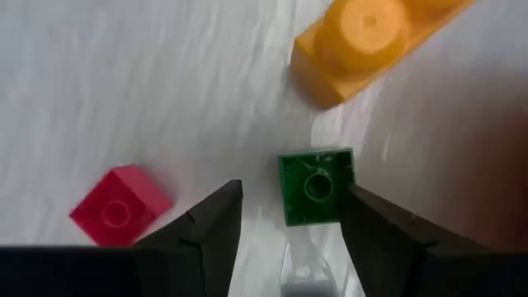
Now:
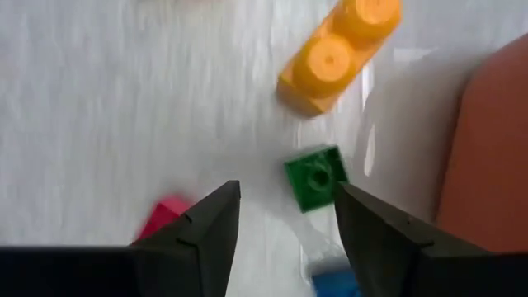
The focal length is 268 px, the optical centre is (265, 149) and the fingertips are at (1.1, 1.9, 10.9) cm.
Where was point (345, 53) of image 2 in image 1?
[395, 16]
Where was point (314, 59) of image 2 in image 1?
[349, 17]
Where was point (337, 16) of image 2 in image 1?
out of view
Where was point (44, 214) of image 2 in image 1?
out of view
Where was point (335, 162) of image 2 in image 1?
[344, 169]
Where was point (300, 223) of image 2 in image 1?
[283, 235]
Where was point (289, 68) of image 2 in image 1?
[313, 29]
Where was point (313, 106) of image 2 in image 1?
[332, 91]
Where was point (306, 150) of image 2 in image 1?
[310, 147]
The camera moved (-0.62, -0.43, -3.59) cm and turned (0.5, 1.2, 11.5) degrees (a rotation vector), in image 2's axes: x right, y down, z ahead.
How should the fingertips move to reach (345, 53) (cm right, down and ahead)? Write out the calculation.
In image 1: (395, 16)
Lens distortion: small
Without the rotation = (395, 16) rotated by (-0.5, -1.2, -11.5) degrees = (359, -2)
Parallax in y = -2 - 53 = -55 px
Pixels from centre = -2 - 149 = -151 px
Depth = (focal length × move down - pixels from centre × move ahead) / parallax = (268 × (-0.43) - (-151) × (-3.59)) / (-55) = (-115.24 - 542.09) / (-55) = -657.33 / (-55) = 12.0 cm
Right of the camera = (x - centre x) × depth / focal length = (345 - 265) × 12.0 / 268 = 3.6 cm
Down from the camera = (y - centre y) × depth / focal length = (53 - 149) × 12.0 / 268 = -4.3 cm
From the fingertips = (right, down, depth) - fingertips = (3.6, -4.3, 12.0) - (1.1, 1.9, 10.9) = (2.5, -6.2, 1.1) cm
Is that point where the fingertips would close? no
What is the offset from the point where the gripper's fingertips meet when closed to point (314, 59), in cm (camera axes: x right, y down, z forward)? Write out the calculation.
In image 1: (349, 17)
Lens distortion: small
Without the rotation = (349, 17) rotated by (-0.5, -1.2, -11.5) degrees = (315, 7)
Parallax in y = 7 - 59 = -52 px
Pixels from centre = 7 - 149 = -142 px
Depth = (focal length × move down - pixels from centre × move ahead) / parallax = (268 × (-0.43) - (-142) × (-3.59)) / (-52) = (-115.24 - 509.78) / (-52) = -625.02 / (-52) = 12.0 cm
Right of the camera = (x - centre x) × depth / focal length = (314 - 265) × 12.0 / 268 = 2.2 cm
Down from the camera = (y - centre y) × depth / focal length = (59 - 149) × 12.0 / 268 = -4.0 cm
From the fingertips = (right, down, depth) - fingertips = (2.2, -4.0, 12.0) - (1.1, 1.9, 10.9) = (1.1, -5.9, 1.1) cm
Is that point where the fingertips would close? no
